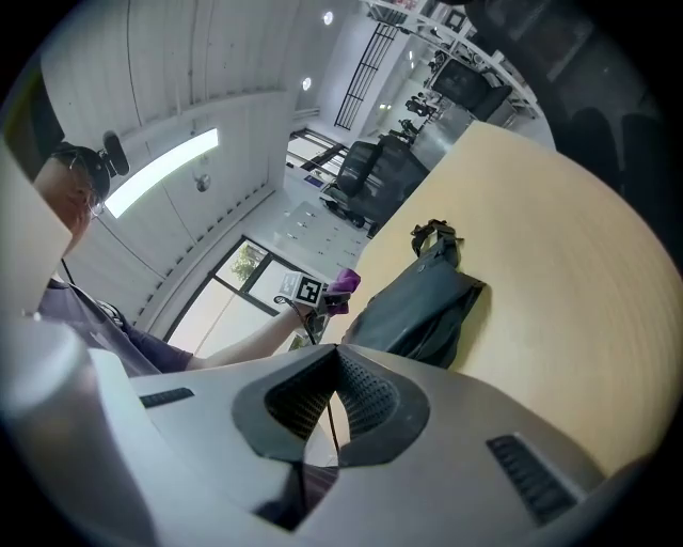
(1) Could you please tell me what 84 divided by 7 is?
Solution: 84 divided by 7 is 12.
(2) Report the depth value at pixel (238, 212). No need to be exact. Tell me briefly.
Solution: Close to 2.7 m.
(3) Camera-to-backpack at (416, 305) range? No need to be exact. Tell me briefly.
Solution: 0.2 m, roughly.
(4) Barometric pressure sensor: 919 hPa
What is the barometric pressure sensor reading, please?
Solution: It reads 919 hPa.
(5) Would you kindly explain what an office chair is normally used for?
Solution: It is normally used for sitting on while working at a desk.
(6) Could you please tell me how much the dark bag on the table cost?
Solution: Sorry, the photo can't tell me that.
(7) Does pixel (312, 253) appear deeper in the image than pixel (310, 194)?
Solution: No.
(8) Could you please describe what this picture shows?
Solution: A fisheye view past a gripper shows a dark bag on a light wooden table, with a person at the left holding a device with a black-and-white marker, in a room with dark chairs and a white ceiling.
